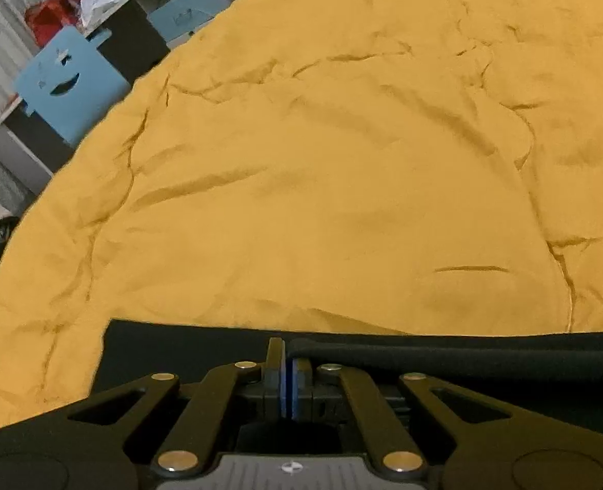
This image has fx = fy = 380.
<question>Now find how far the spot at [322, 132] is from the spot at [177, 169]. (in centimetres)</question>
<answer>About 14.2 cm</answer>
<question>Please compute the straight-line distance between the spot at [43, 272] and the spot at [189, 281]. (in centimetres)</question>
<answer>About 19.2 cm</answer>
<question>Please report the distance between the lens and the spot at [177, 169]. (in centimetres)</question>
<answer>About 33.9 cm</answer>
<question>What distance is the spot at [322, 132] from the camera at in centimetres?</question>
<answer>About 28.8 cm</answer>
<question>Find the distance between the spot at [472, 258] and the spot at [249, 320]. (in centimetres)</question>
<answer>About 12.4 cm</answer>
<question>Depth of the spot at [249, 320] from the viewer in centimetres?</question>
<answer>About 21.0 cm</answer>
